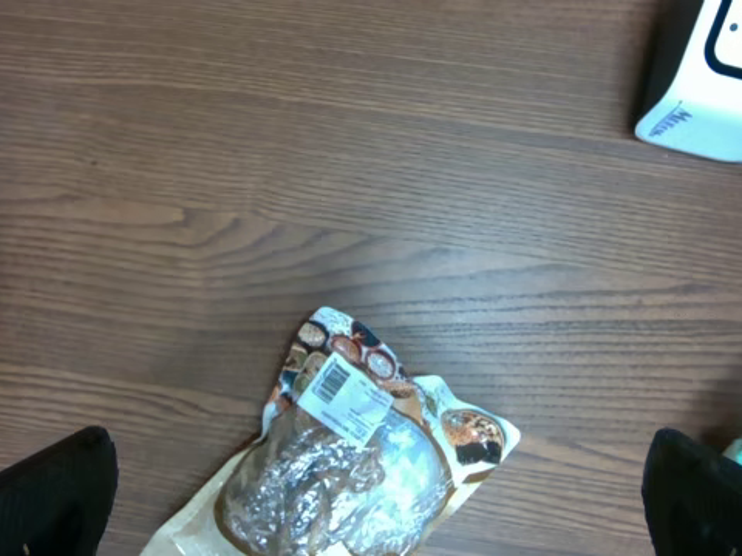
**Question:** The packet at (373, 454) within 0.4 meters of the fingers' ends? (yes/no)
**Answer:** yes

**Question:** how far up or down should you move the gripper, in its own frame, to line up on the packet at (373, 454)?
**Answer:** down by 0.159 meters

